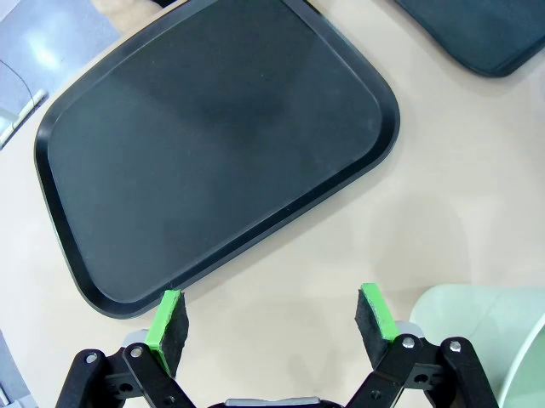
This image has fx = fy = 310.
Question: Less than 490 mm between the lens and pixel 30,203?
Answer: yes

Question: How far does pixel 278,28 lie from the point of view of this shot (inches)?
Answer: 11 in

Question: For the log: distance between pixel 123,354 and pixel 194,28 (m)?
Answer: 0.32 m

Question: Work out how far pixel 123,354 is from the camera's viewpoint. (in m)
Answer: 0.09 m

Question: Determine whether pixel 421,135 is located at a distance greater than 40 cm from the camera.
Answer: no

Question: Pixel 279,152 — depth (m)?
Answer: 0.26 m

